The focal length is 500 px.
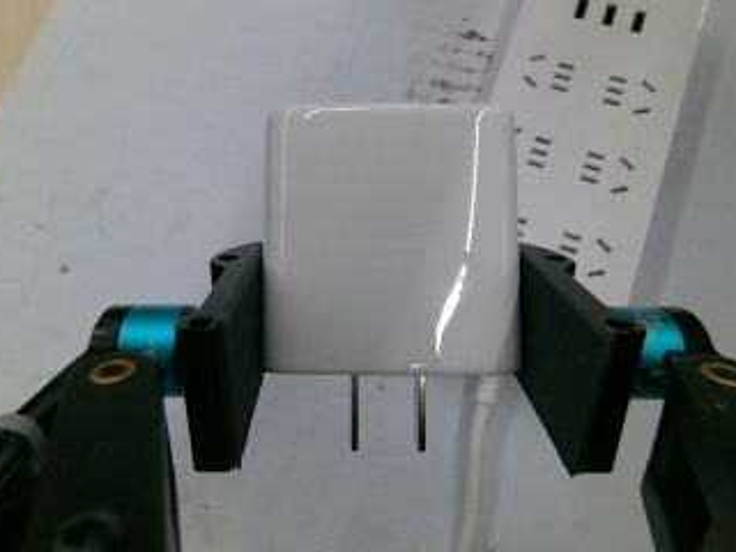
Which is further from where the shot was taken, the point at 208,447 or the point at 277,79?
the point at 277,79

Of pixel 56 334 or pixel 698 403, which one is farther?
pixel 56 334

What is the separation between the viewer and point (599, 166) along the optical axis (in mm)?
239

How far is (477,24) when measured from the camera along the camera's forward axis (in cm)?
29.0

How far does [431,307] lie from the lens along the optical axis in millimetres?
94

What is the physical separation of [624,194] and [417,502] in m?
0.173

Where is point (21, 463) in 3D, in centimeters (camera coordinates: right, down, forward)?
(-4.4, 2.4, 6.1)

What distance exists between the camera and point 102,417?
6.0 centimetres

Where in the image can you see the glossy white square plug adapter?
(389, 238)

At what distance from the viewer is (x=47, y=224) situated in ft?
0.914

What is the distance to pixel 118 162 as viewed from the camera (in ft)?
0.932

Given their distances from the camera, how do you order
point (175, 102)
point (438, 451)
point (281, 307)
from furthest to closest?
point (175, 102) > point (438, 451) > point (281, 307)

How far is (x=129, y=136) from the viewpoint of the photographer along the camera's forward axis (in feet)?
0.942

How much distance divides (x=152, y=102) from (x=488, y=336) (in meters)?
0.273

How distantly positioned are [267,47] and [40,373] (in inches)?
8.87

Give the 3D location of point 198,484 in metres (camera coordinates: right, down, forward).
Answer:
(-0.084, 0.104, 0.243)

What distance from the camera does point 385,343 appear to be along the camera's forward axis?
0.095m

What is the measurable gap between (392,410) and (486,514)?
0.064 meters
